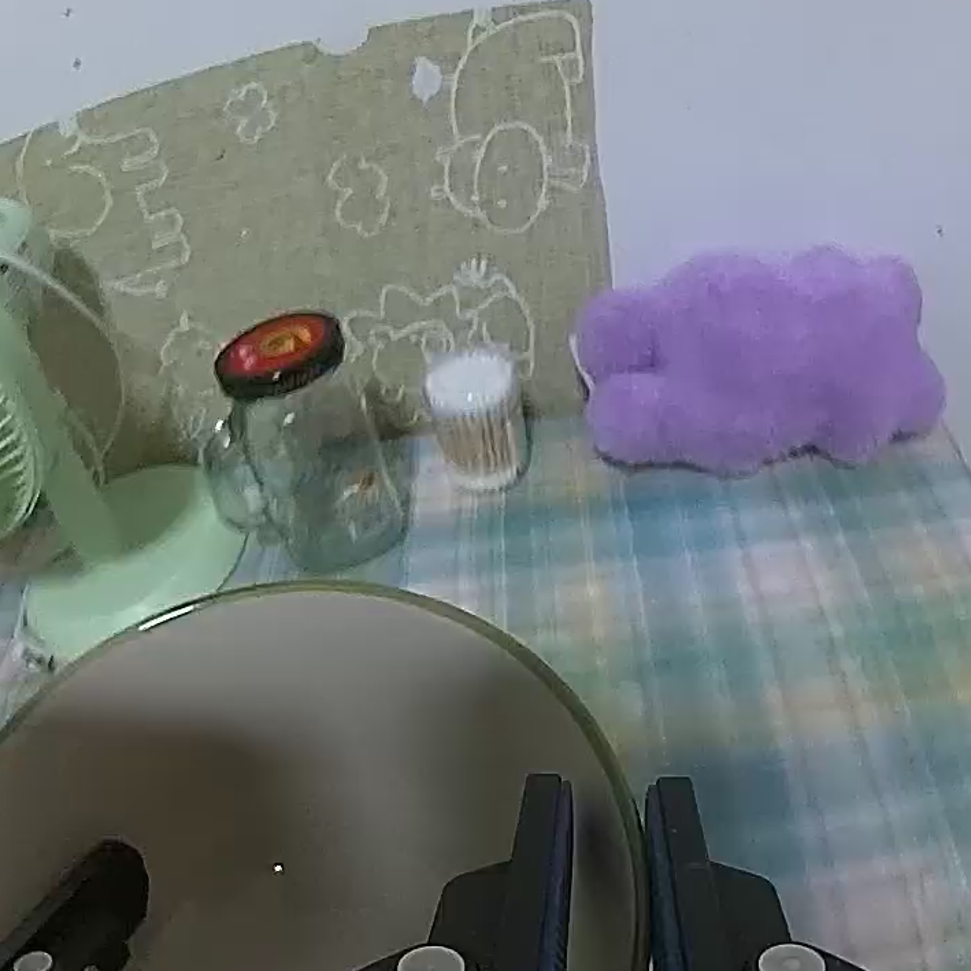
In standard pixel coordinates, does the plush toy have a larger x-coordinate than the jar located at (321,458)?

Yes

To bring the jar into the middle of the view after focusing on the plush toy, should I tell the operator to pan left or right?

Left

